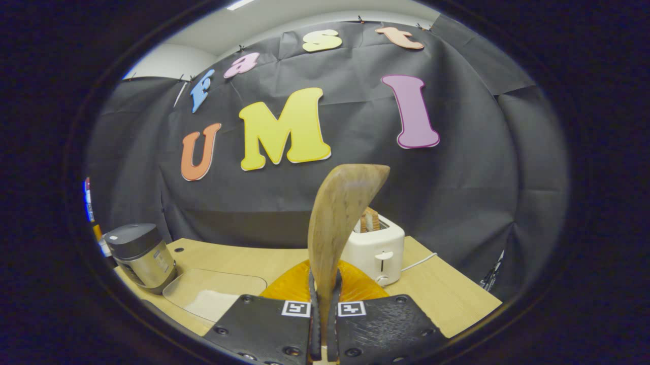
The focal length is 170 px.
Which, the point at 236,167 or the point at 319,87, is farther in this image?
the point at 236,167

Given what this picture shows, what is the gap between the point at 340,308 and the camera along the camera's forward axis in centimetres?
6.5

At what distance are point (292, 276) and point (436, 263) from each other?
434 mm

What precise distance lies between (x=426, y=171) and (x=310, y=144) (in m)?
0.377

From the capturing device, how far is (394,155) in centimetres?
44.6

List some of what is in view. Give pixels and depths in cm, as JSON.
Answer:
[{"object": "white toaster", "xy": [378, 248], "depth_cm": 28.5}]

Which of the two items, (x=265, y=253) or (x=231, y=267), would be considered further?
(x=265, y=253)

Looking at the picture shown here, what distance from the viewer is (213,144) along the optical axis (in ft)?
1.929

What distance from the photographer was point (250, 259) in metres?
0.488

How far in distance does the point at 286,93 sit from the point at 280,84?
80 mm

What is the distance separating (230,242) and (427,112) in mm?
934

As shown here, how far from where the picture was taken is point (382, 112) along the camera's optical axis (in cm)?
42.7

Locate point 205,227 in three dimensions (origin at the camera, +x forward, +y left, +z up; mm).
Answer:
(628, 550, -160)

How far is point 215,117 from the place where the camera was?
58.9 cm

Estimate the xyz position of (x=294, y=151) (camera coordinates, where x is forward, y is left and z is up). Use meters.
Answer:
(0.510, 0.090, 0.164)

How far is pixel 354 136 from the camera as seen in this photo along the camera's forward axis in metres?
0.461

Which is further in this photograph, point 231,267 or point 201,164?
point 201,164

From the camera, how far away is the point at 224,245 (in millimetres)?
628
